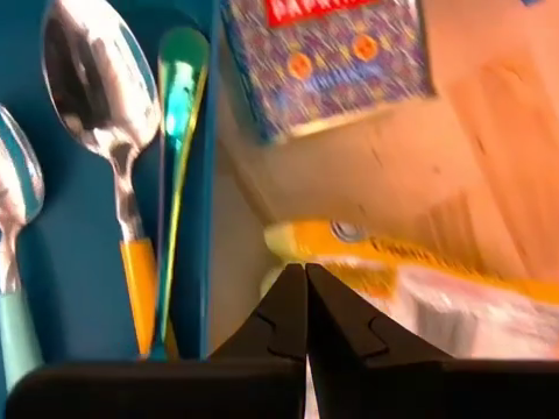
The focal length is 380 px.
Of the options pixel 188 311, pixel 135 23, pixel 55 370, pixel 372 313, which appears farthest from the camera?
pixel 188 311

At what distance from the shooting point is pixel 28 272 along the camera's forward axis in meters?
0.169

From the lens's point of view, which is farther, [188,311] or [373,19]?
[188,311]

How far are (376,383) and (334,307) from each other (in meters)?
0.025

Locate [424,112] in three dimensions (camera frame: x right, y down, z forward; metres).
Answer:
(0.066, -0.045, 0.175)

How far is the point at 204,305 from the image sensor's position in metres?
0.177

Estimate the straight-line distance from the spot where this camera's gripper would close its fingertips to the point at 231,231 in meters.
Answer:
0.074

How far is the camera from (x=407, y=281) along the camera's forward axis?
0.489 ft

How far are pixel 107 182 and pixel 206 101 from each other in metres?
0.057

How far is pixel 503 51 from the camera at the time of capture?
0.173 meters

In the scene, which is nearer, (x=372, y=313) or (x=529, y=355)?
(x=372, y=313)

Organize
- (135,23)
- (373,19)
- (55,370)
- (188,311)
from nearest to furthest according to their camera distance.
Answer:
(55,370) → (373,19) → (135,23) → (188,311)

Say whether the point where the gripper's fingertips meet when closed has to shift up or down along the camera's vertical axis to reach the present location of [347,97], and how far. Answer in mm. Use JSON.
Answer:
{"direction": "up", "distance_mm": 57}

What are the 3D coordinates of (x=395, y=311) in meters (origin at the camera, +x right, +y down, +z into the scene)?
(0.045, 0.039, 0.146)

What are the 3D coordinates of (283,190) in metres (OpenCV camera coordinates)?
(0.002, -0.009, 0.175)

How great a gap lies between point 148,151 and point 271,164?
5.5 cm

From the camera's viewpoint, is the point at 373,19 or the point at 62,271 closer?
the point at 373,19

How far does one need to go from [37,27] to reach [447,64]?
7.01 inches

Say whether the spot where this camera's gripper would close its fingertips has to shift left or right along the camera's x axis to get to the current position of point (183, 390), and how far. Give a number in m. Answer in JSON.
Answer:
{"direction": "left", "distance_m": 0.016}

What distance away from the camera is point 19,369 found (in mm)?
159

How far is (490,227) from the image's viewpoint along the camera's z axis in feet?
0.615

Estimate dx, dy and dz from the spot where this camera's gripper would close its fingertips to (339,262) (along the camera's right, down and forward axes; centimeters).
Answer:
(1.6, 0.1, 4.0)

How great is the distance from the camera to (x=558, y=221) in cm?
19.0

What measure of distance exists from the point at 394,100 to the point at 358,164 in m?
0.053

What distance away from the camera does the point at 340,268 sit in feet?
0.490

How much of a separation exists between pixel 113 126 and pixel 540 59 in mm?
193

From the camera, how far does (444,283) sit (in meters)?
0.152
